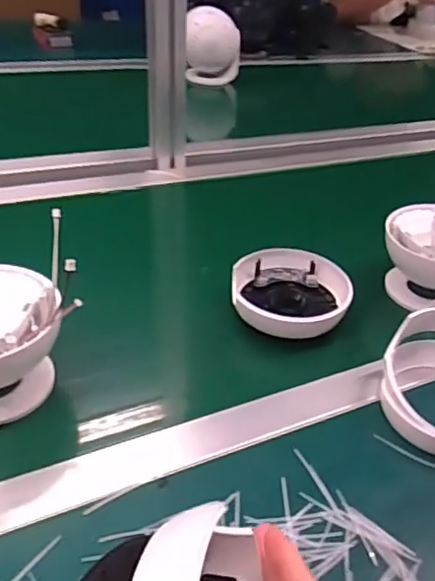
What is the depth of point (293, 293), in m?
0.55
